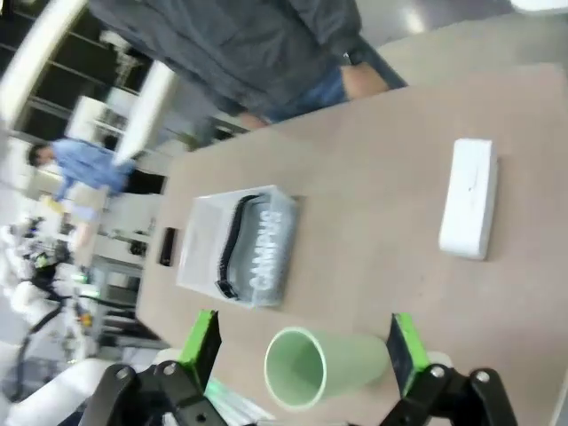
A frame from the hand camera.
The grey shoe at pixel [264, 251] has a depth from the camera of 21 in.
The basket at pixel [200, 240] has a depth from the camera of 31 in.
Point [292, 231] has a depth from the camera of 24 in.
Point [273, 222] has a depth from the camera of 22 in.
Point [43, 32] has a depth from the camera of 117 in.
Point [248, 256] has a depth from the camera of 23 in.
